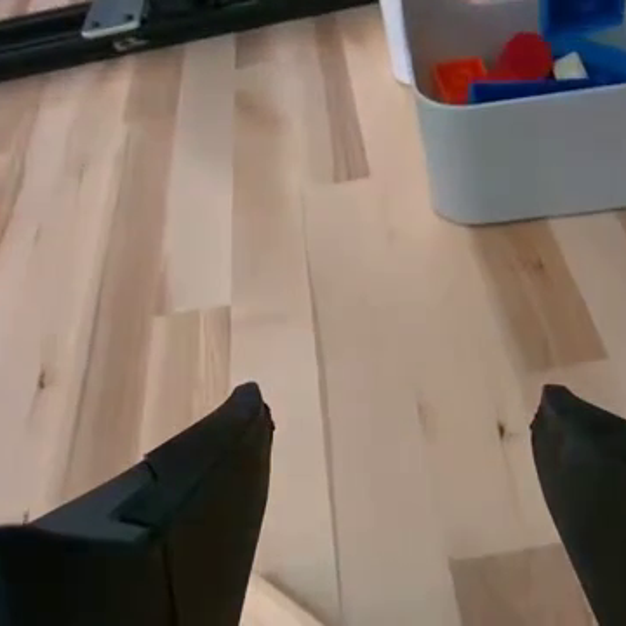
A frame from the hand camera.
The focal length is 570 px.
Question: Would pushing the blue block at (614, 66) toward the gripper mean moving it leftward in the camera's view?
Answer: yes

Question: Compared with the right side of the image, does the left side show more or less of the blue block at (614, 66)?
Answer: less

